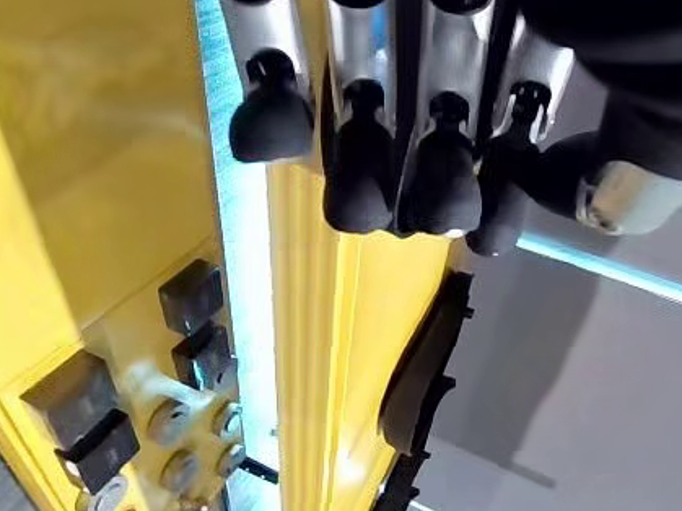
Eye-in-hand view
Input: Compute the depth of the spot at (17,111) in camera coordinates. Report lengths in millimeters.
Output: Its depth is about 637 mm.
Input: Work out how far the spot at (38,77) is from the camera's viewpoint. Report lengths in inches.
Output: Somewhere near 25.4 in.
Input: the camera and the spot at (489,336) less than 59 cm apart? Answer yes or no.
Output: no
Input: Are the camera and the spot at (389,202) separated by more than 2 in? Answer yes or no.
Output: yes
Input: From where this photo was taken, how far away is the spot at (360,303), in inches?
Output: Approximately 15.2 in.
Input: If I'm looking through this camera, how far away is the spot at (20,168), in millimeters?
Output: Roughly 666 mm.
